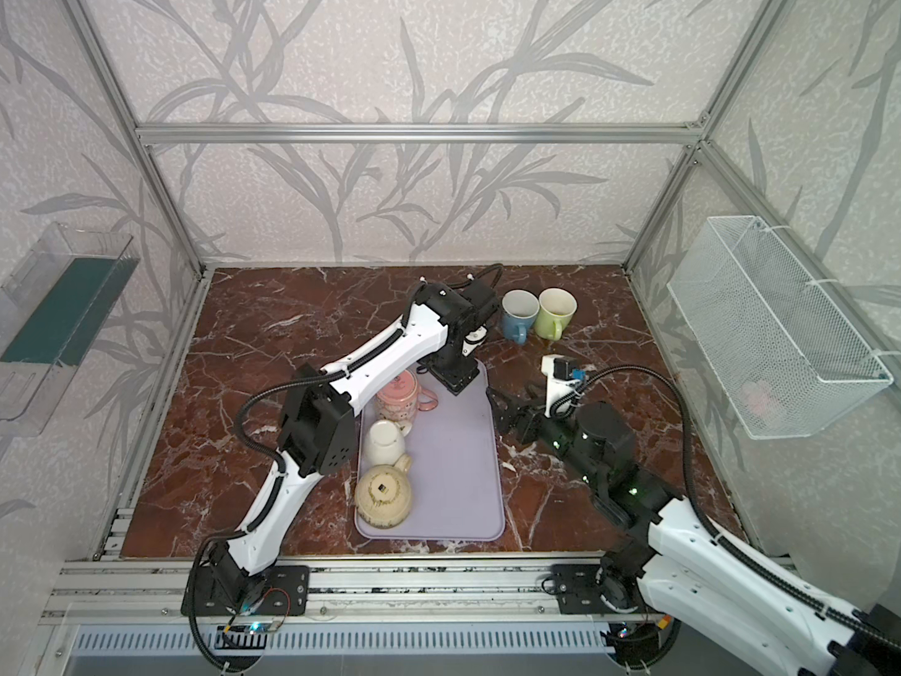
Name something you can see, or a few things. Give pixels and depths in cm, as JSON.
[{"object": "blue mug", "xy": [520, 305], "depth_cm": 102.7}, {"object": "beige stoneware mug", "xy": [384, 493], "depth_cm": 77.0}, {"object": "white mug", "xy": [384, 444], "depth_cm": 81.8}]
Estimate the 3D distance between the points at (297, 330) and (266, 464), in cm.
32.8
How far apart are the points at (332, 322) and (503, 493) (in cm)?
54.4
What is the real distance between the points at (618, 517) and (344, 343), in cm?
67.2
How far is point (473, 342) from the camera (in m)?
0.77
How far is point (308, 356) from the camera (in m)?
1.06
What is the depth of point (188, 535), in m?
0.81
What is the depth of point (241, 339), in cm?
108.8
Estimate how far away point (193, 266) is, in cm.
123.8
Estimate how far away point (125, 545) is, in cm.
80.6
